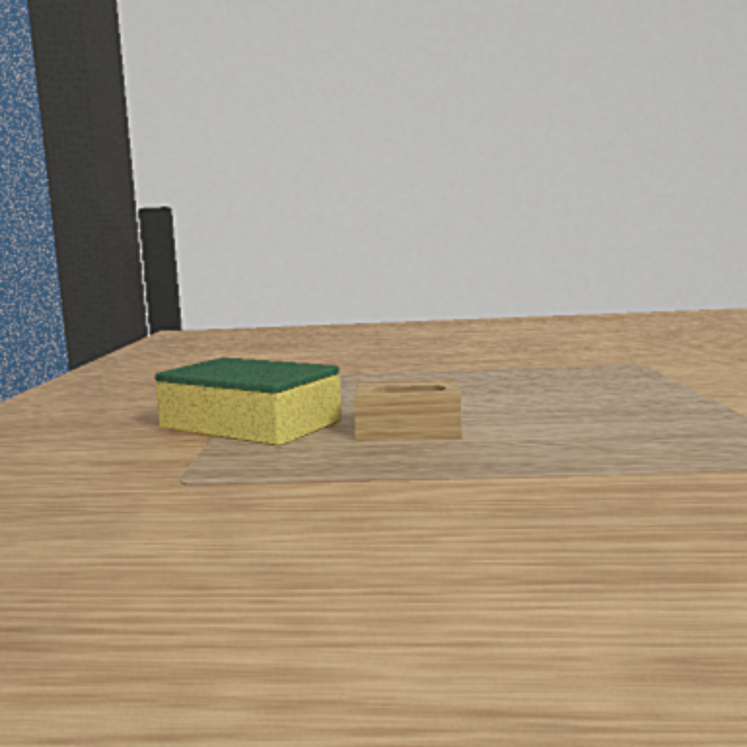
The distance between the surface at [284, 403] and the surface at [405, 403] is 76 millimeters.
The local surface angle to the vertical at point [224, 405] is 0°.
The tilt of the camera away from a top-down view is 79°.
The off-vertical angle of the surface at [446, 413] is 0°.
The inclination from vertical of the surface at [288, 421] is 0°.
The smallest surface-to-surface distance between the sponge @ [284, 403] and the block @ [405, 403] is 13 millimeters.
